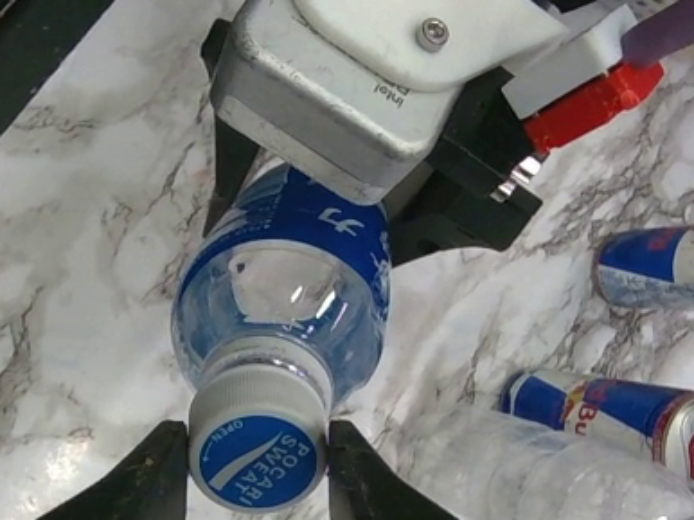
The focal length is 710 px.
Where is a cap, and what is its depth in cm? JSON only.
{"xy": [258, 418], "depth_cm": 14.2}
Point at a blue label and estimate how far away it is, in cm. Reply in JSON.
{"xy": [258, 459], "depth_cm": 14.7}
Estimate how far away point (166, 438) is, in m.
0.134
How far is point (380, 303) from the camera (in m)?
0.195
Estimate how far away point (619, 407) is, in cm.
36.5
